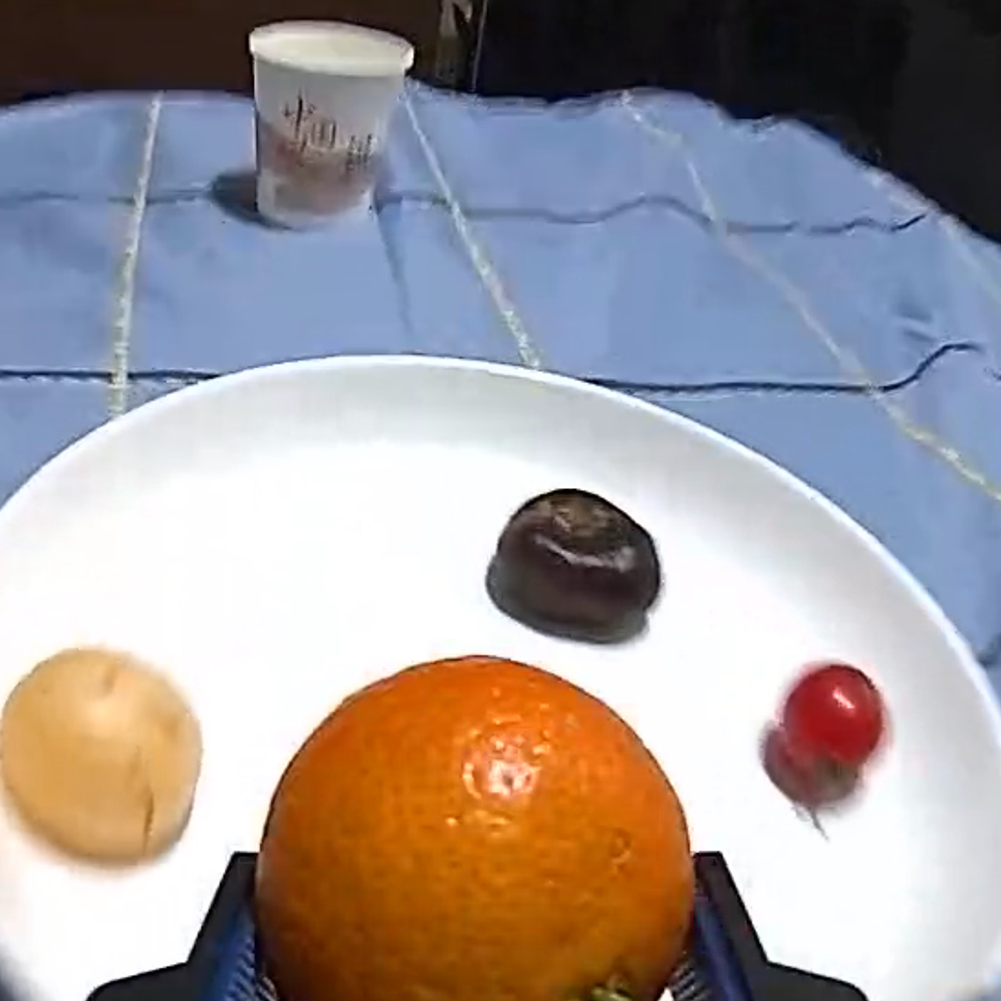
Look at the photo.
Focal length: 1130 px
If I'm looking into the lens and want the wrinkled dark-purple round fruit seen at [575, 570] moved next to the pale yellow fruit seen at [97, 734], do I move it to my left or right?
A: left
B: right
B: right
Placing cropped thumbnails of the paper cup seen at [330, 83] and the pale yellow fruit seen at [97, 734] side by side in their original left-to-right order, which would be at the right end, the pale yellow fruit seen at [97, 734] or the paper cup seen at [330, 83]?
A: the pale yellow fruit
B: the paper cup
B: the paper cup
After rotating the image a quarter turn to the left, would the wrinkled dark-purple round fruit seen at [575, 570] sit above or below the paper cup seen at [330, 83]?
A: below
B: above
B: above
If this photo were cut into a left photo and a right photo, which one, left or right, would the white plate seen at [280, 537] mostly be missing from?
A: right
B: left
A: right
